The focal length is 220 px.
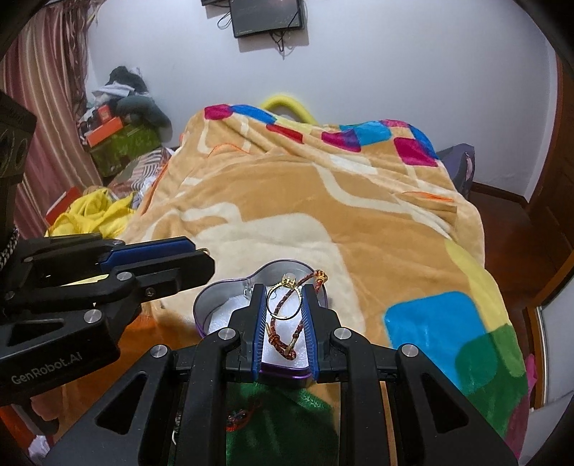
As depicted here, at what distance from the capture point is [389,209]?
0.831ft

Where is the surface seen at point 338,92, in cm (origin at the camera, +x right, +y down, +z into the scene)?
(33.4, -81.9, 103.0)

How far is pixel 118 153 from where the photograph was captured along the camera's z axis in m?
1.131

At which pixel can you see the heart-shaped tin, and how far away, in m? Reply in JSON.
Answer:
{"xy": [229, 294], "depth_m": 0.170}

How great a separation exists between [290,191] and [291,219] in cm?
4.4

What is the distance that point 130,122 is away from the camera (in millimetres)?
1135

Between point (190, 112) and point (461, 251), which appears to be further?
point (190, 112)

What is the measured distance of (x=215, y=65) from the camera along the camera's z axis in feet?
3.360

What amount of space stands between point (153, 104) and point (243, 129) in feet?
4.147

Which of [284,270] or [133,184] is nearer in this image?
[284,270]

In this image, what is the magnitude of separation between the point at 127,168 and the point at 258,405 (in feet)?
4.124

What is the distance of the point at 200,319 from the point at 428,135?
148.0 centimetres

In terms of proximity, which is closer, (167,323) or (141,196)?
(167,323)

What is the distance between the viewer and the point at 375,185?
299mm

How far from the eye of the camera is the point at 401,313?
157 mm

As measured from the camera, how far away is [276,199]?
26.6cm

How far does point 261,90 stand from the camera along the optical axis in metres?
1.120

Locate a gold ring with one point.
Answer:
(283, 299)

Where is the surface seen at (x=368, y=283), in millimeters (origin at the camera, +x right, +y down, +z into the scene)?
(79, 41, 185)
